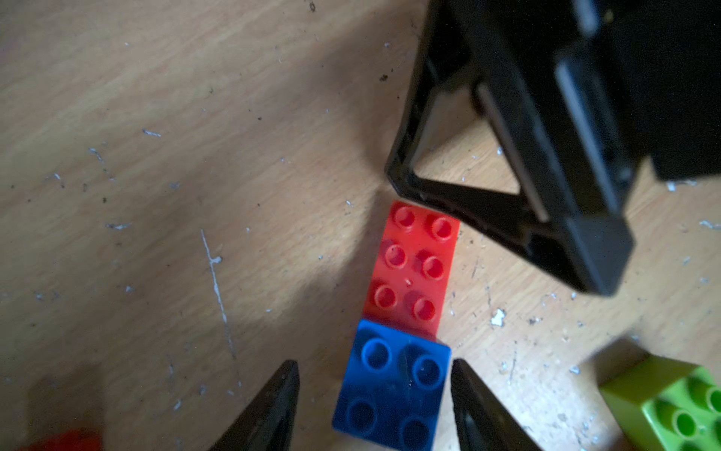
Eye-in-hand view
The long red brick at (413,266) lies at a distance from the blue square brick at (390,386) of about 4cm.
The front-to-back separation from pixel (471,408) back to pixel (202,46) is 8cm.
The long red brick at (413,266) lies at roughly 11cm from the camera.
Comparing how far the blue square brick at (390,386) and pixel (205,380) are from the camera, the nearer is the blue square brick at (390,386).
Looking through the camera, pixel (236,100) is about 14cm away.
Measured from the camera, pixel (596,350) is 12cm away.
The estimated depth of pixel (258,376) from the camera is 11cm.
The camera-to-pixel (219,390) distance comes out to 11cm.
